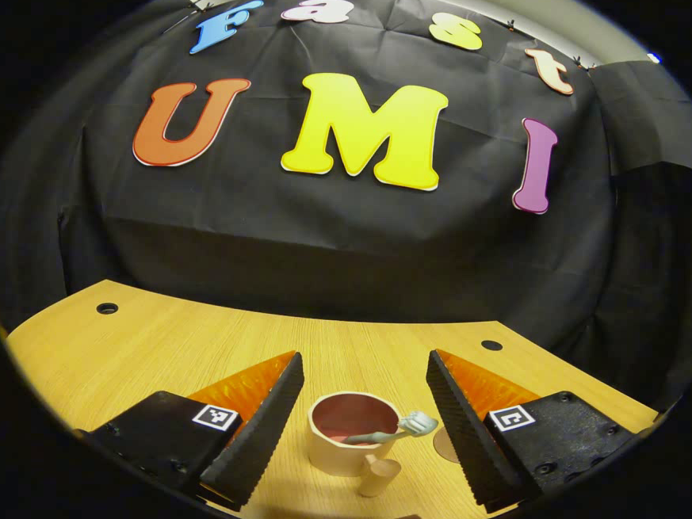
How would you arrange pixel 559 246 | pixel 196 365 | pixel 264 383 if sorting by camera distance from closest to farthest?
pixel 264 383 < pixel 196 365 < pixel 559 246

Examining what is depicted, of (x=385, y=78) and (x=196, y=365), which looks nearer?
(x=196, y=365)

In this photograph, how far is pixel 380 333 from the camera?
1.612 feet

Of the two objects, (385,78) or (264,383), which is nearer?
(264,383)

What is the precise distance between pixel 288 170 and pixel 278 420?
482 mm

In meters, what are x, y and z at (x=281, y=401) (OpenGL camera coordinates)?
(-0.032, -0.077, -0.101)

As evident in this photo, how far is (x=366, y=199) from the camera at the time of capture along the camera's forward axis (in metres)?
0.50

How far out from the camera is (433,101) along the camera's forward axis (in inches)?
18.76

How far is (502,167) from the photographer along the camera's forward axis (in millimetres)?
506

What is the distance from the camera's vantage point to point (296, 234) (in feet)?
1.62

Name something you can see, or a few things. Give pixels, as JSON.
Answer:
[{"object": "round coaster", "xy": [444, 444]}, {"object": "beige cup", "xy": [349, 440]}, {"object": "white toothbrush", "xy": [389, 432]}]

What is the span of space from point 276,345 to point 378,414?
0.848ft

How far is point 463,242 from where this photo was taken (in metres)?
0.54

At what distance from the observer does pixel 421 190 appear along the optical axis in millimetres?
511

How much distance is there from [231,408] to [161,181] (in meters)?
0.56

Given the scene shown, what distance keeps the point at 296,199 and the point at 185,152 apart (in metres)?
0.29

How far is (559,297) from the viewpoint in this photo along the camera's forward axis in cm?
53.2

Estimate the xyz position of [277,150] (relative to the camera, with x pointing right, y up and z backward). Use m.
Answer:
(-0.145, 0.252, -0.462)
